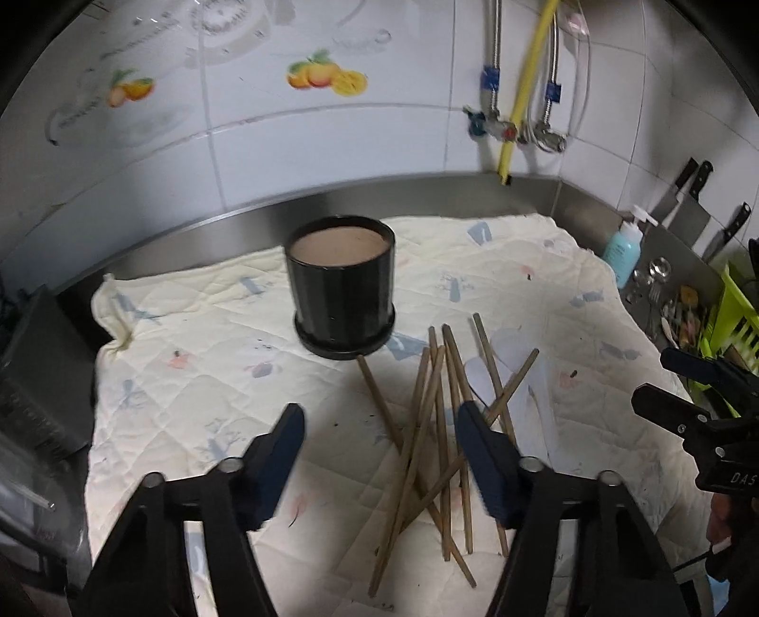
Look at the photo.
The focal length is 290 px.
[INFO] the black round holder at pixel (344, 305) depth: 25.0cm
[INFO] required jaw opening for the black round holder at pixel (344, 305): 9.3cm
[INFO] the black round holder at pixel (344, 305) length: 15.0cm
